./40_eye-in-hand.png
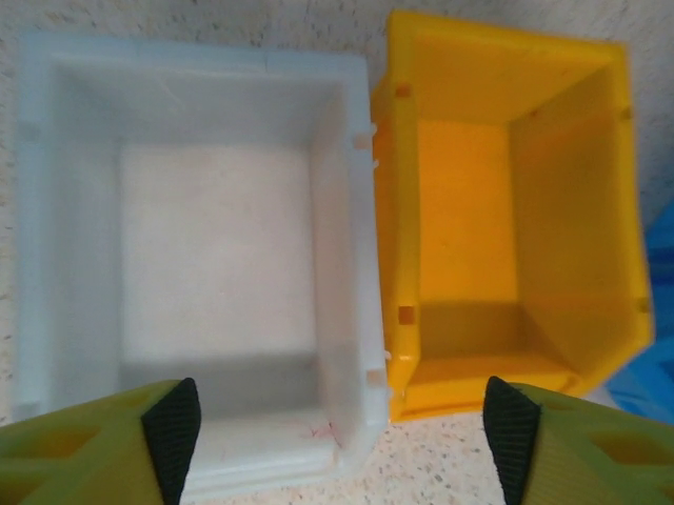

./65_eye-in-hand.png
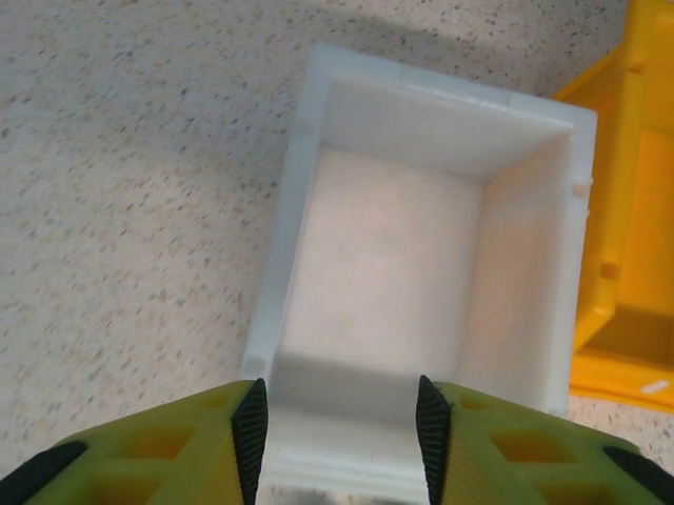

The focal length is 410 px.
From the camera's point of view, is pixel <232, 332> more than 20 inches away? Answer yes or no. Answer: No.
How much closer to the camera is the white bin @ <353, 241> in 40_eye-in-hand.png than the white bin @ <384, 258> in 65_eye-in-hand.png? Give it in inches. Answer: 2.9
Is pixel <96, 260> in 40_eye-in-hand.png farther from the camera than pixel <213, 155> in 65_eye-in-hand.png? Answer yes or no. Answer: No.
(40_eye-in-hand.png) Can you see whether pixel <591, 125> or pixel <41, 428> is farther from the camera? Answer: pixel <591, 125>
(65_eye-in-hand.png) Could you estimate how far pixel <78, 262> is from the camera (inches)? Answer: 8.4
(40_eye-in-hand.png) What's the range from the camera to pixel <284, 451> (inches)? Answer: 7.0
